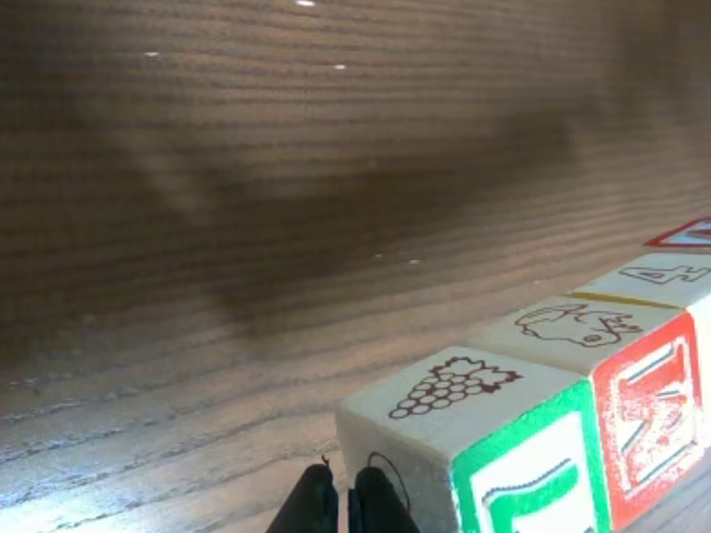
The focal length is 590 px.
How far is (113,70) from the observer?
0.410 ft

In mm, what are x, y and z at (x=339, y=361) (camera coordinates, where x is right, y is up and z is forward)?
(-5, -26, 162)

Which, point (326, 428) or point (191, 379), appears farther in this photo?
point (326, 428)

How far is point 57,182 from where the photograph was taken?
0.119 metres

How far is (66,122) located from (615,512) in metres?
0.127

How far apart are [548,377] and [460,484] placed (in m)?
0.028

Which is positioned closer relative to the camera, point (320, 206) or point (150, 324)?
point (150, 324)

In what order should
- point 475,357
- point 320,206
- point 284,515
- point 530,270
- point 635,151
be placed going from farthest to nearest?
point 635,151 → point 530,270 → point 320,206 → point 475,357 → point 284,515

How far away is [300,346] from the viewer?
15.5 centimetres

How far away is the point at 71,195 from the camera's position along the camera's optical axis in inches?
4.74

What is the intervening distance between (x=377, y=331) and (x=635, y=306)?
0.234 ft

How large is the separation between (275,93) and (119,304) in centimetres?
6.4

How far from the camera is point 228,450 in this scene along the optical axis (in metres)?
0.142

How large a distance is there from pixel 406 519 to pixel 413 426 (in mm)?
18

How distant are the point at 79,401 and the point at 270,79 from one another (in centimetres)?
8.7

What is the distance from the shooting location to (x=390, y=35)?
0.562 ft

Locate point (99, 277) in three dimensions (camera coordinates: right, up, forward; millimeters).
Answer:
(-54, -2, 124)

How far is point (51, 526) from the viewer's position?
11.8cm

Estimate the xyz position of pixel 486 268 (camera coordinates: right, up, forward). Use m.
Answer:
(0.044, -0.001, 0.199)

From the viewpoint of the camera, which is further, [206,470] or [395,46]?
[395,46]

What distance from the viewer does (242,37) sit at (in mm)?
143

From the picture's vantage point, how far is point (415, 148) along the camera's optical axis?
7.02 inches

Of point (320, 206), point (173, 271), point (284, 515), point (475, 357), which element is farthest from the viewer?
point (320, 206)
